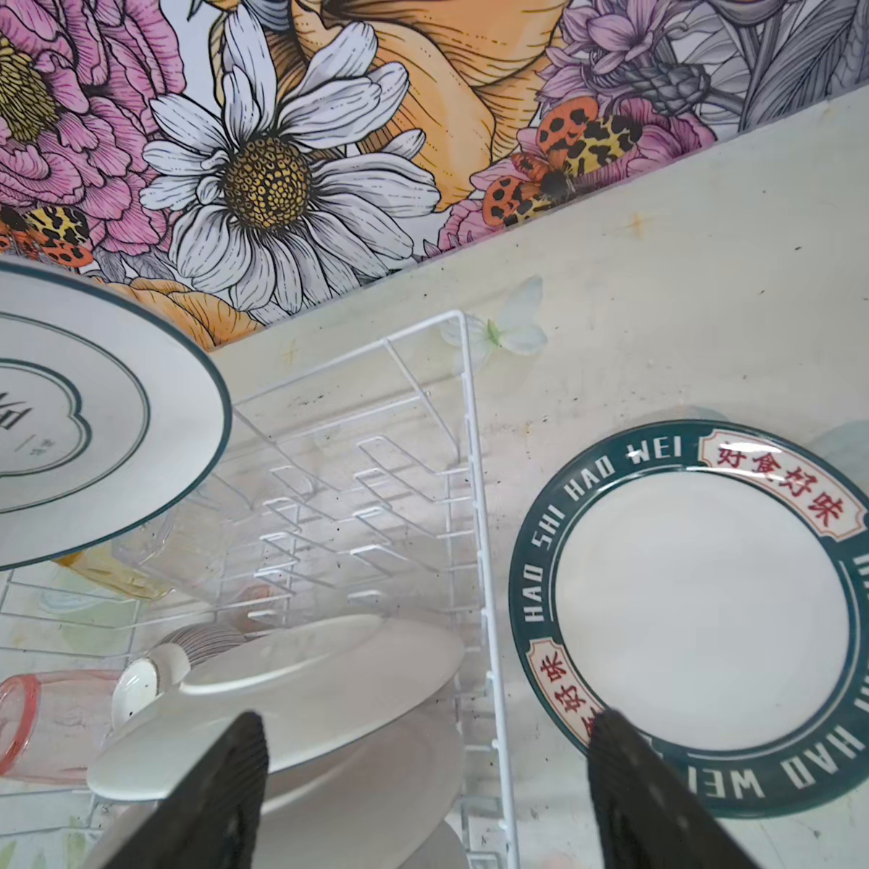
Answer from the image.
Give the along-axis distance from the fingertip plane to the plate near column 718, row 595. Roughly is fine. 15 cm
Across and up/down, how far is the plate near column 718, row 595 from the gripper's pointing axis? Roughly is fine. 17 cm right; 10 cm down
